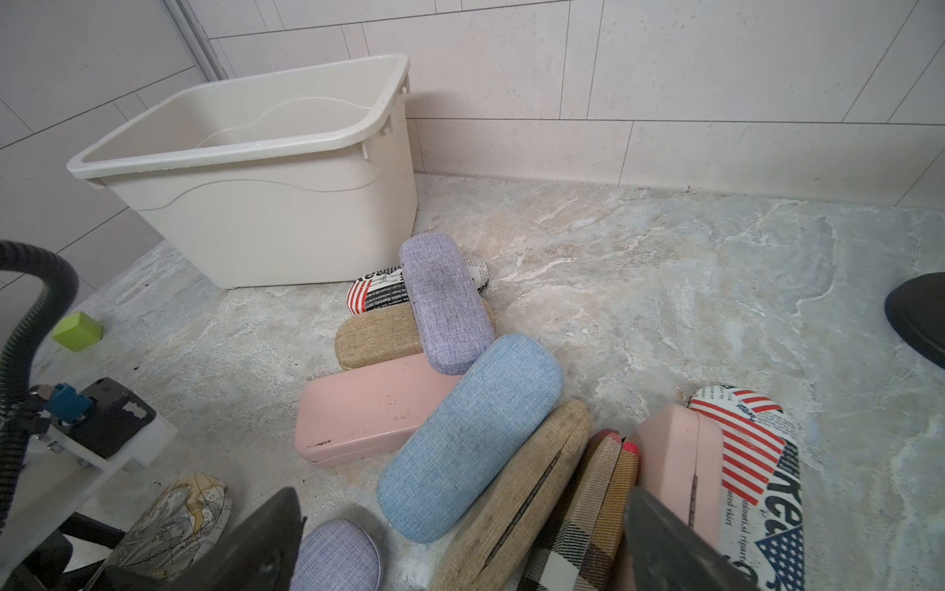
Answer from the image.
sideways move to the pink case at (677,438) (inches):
right by 5
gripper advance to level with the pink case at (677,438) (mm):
83
